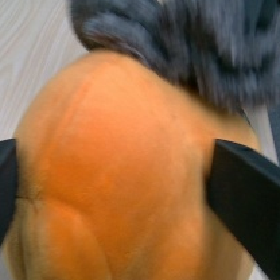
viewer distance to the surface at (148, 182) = 8.6 cm.
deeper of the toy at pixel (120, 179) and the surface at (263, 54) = The surface at (263, 54).
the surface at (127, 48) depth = 11.4 cm.
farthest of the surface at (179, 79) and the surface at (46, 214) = The surface at (179, 79).
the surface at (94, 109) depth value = 9.9 cm.
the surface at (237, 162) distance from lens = 8.9 cm.
